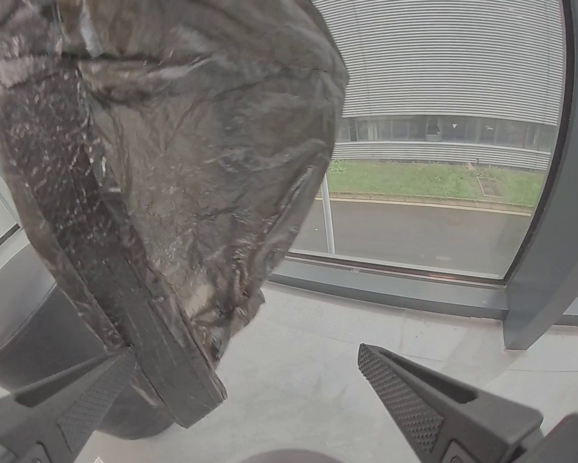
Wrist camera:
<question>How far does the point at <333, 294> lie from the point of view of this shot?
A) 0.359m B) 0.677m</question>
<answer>B) 0.677m</answer>
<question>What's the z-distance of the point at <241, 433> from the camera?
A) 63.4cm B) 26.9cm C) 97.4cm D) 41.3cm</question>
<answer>D) 41.3cm</answer>
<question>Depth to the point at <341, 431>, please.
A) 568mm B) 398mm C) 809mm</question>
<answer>B) 398mm</answer>
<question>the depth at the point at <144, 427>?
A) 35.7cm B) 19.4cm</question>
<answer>A) 35.7cm</answer>
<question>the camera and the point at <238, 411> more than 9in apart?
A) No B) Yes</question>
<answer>B) Yes</answer>
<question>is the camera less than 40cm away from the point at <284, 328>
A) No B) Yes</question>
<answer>A) No</answer>
